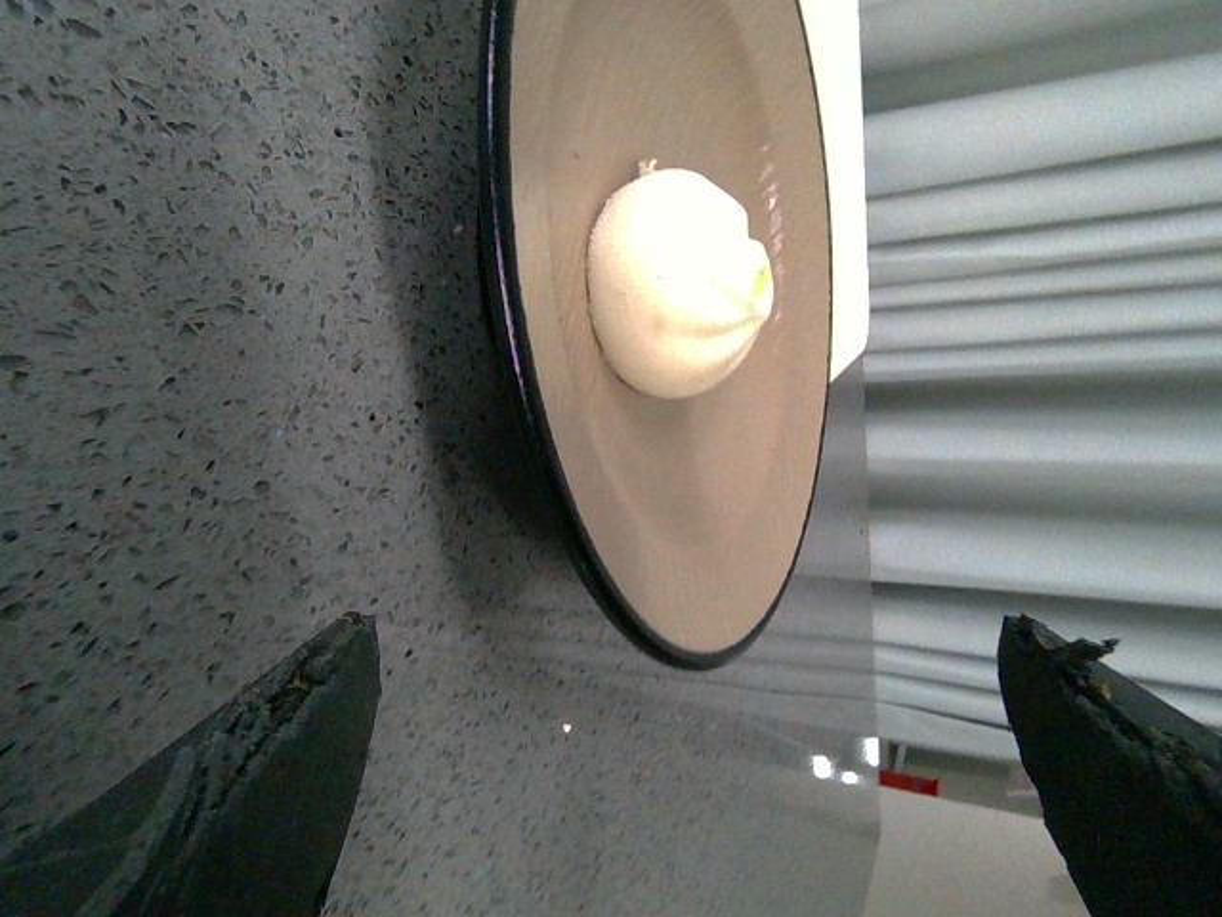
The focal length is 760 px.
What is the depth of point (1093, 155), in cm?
51.6
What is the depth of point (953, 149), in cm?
56.4
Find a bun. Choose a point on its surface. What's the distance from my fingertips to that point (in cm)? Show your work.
Where the fingertips would meet: pixel (671, 638), depth: about 10.0 cm
Bun: pixel (674, 279), depth: about 17.4 cm
Forward = object depth - fingertip depth = 17.4 - 10.0 = 7.4 cm
Right of the fingertips: about 0.6 cm
Down from the fingertips: about -6.6 cm
Straight-line distance = sqrt(forward^2 + right^2 + down^2) = sqrt(7.4^2 + 0.6^2 + (-6.6)^2) = 9.9 cm
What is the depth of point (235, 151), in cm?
12.8
